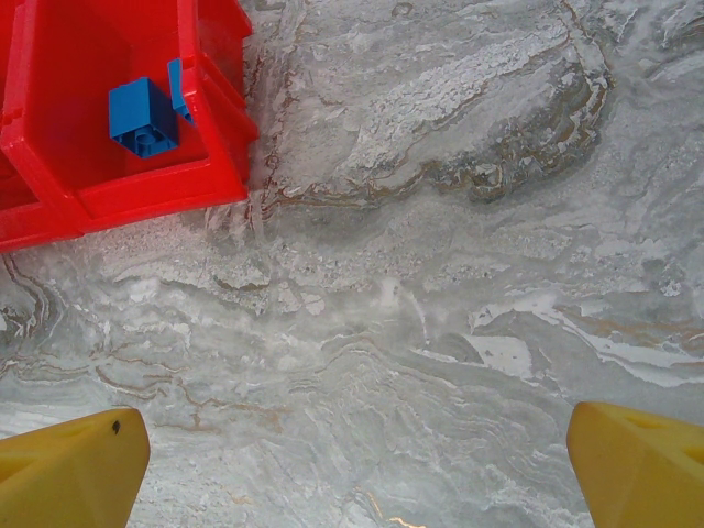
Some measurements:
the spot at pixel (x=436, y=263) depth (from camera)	9.7 inches.
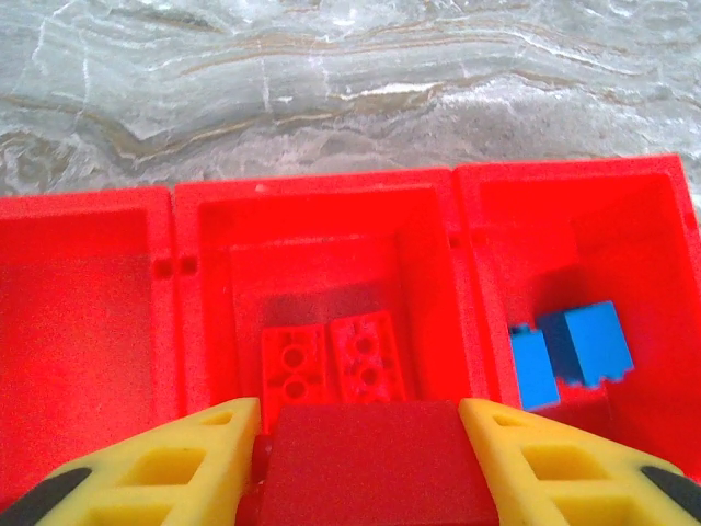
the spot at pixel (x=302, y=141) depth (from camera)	10.6 inches.
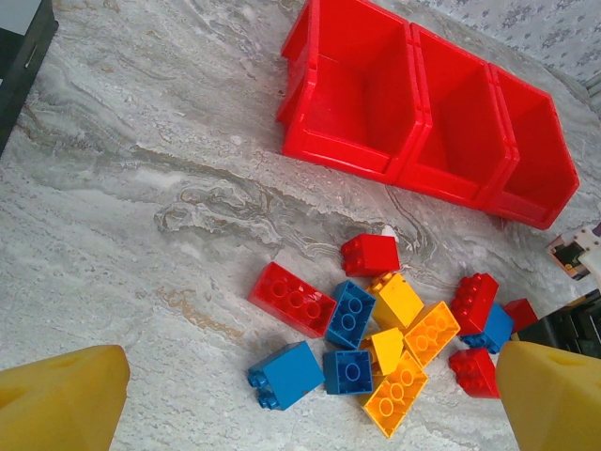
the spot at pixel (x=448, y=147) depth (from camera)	18.3 inches.
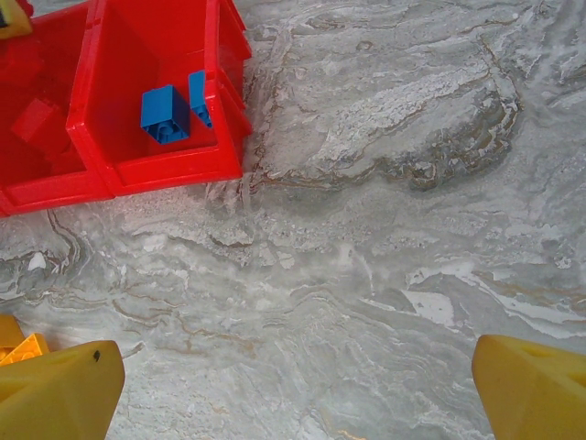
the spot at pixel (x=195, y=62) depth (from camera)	14.5 inches.
